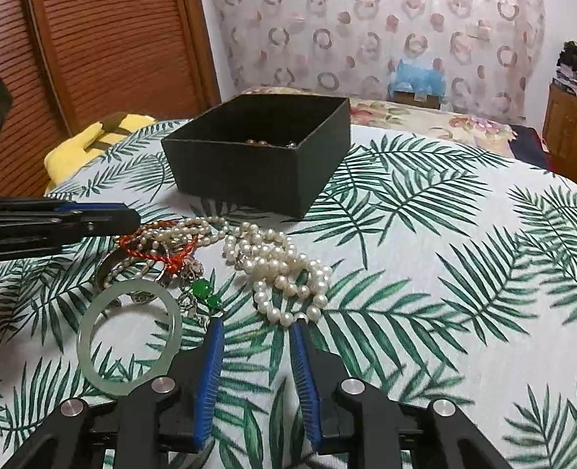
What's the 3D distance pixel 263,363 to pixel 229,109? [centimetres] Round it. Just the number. 26
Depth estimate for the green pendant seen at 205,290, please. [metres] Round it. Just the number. 0.18
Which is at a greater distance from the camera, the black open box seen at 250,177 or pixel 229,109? pixel 229,109
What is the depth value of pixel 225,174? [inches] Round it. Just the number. 9
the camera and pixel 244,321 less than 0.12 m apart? No.
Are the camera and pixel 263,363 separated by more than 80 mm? Yes.
